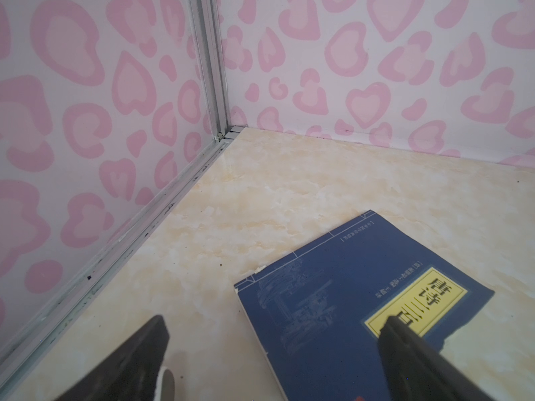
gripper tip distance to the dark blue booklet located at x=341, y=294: 12.5 centimetres
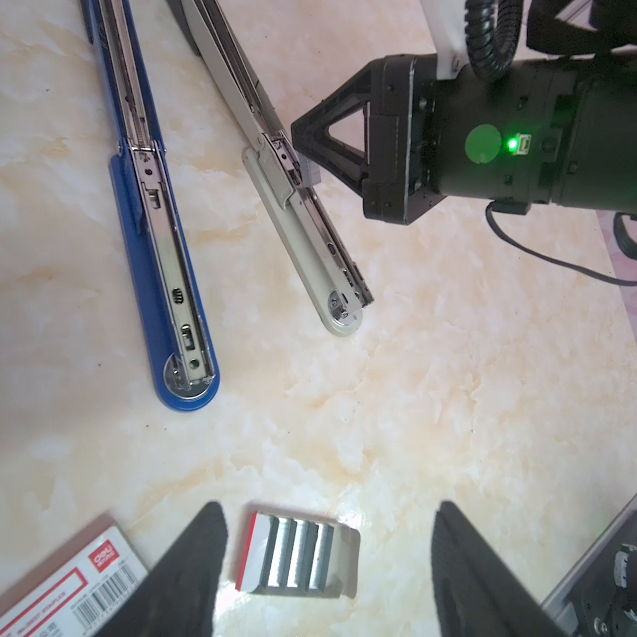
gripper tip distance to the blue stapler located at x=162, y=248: 17.0 centimetres
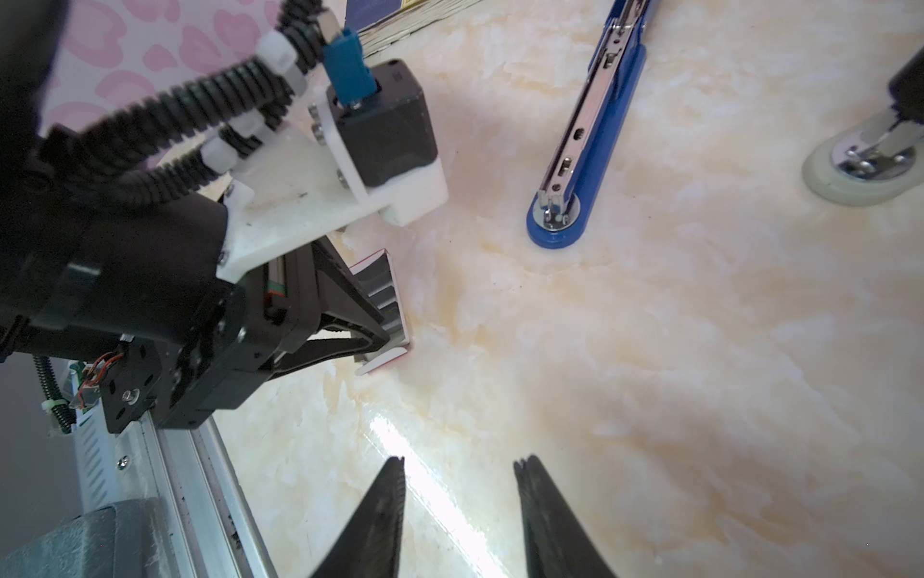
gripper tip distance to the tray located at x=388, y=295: 15.0 centimetres
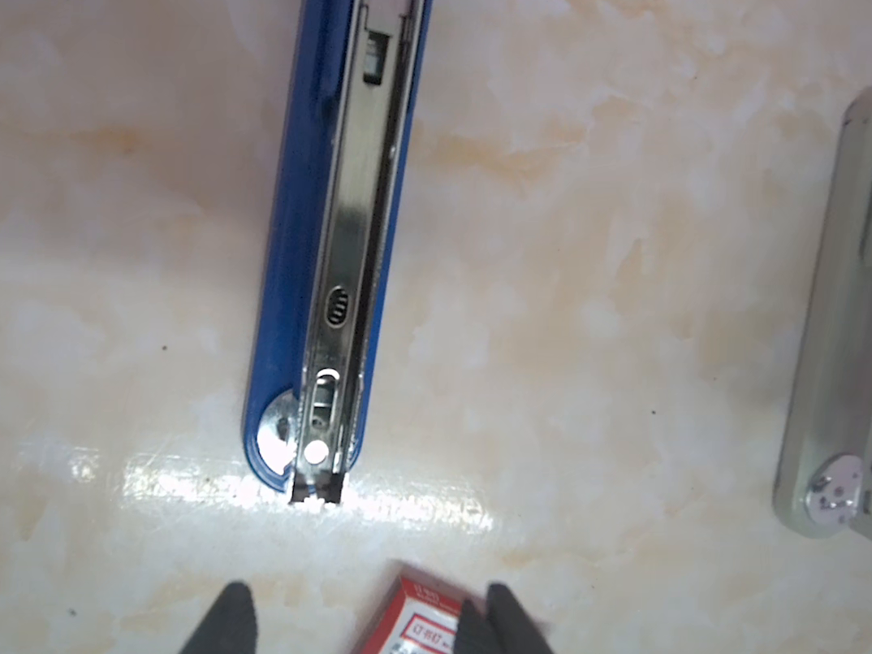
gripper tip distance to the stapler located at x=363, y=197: 8.4 centimetres
